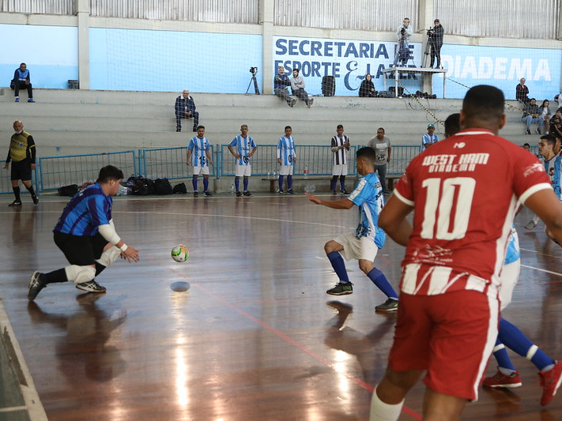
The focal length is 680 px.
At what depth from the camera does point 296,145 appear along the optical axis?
2138cm

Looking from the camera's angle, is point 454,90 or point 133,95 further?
point 454,90

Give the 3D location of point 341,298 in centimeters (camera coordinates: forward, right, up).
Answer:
(671, 60, -86)

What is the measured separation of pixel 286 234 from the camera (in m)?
11.2

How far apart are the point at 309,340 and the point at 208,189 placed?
47.9 ft

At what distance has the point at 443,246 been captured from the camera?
8.63 ft

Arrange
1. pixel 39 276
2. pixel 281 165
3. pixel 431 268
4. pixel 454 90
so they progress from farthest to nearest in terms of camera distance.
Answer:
1. pixel 454 90
2. pixel 281 165
3. pixel 39 276
4. pixel 431 268

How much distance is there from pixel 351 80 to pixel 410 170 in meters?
27.1

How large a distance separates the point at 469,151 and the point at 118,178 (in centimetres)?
452

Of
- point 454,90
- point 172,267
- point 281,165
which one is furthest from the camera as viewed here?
point 454,90

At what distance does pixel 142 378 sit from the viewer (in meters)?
4.34

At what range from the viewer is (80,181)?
20176 millimetres

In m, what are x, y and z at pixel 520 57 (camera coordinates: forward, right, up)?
(30.94, 10.78, 6.90)

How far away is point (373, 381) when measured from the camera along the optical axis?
4.36 meters

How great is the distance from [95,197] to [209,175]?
14.6 meters

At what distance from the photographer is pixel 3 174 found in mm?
19463

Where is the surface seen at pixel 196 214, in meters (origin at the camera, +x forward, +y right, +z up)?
(14.40, -1.78, -0.08)

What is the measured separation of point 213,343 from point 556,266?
5.30m

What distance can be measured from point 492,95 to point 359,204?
3.55 m

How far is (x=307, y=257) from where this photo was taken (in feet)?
29.9

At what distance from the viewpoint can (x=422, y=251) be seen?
2.70m

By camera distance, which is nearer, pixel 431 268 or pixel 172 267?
pixel 431 268

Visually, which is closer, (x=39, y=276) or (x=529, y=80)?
(x=39, y=276)
